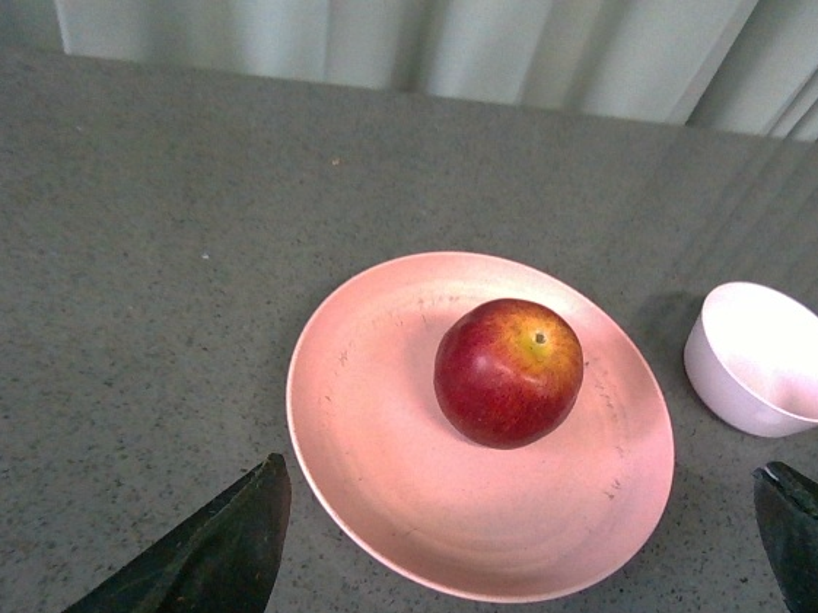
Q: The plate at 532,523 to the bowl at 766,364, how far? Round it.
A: Just about 25 cm.
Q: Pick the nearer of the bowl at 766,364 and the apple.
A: The apple is nearer the lens.
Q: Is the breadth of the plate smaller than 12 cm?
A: no
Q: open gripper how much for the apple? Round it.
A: I'd say 8 cm.
